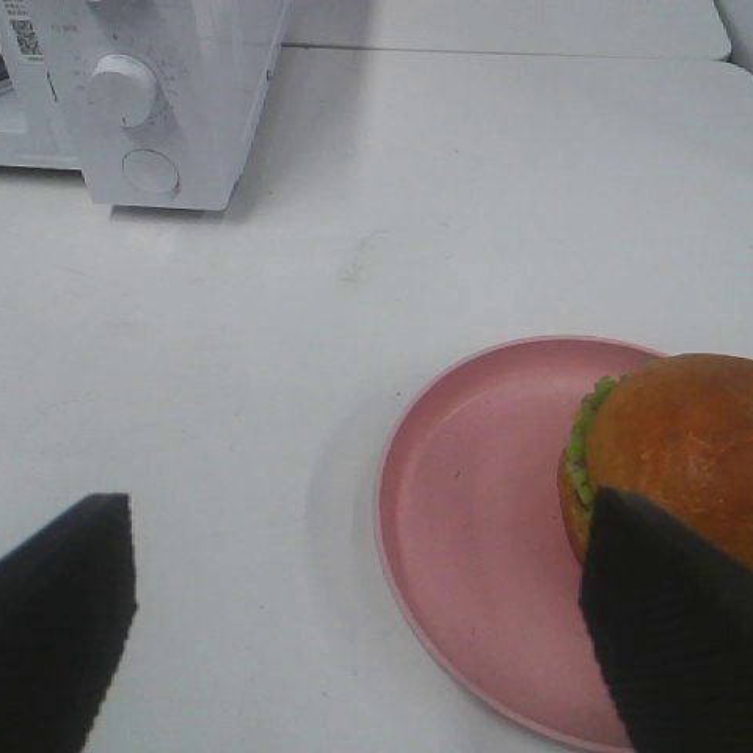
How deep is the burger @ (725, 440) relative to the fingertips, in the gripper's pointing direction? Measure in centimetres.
about 15.5 centimetres
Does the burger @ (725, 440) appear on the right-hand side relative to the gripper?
yes
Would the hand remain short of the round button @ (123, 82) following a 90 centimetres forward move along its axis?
no
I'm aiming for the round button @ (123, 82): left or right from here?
left
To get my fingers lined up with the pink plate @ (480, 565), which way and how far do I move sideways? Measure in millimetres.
right 61 millimetres
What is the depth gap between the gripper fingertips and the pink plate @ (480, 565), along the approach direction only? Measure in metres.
about 0.205 metres
